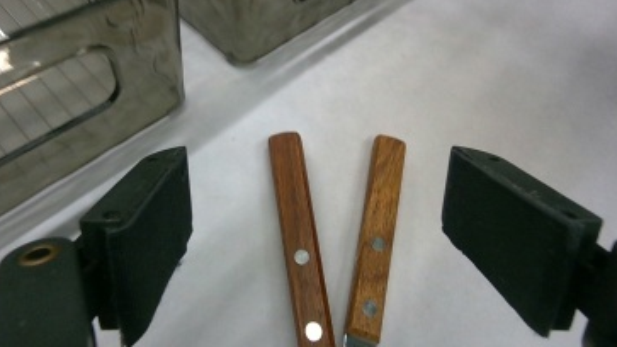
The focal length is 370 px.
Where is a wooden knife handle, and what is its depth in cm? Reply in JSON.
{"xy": [303, 262], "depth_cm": 14.6}
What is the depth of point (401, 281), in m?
0.160
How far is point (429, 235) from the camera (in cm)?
17.5
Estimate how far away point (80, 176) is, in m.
0.161
